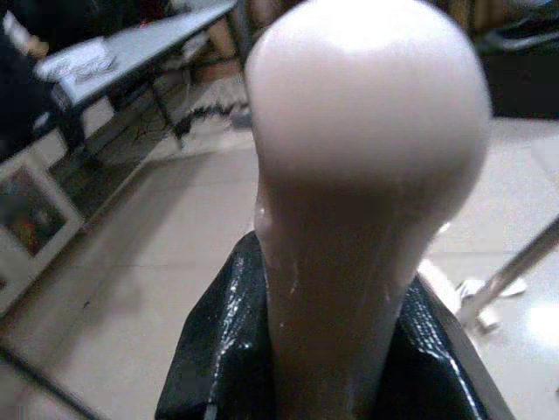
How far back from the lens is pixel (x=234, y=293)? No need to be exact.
~6 cm

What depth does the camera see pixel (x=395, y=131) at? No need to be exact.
~5 cm

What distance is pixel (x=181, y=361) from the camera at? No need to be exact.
~6 cm

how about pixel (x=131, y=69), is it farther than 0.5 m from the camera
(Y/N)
Y

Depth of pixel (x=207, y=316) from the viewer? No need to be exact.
~6 cm

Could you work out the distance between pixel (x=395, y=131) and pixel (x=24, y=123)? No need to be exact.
~79 cm

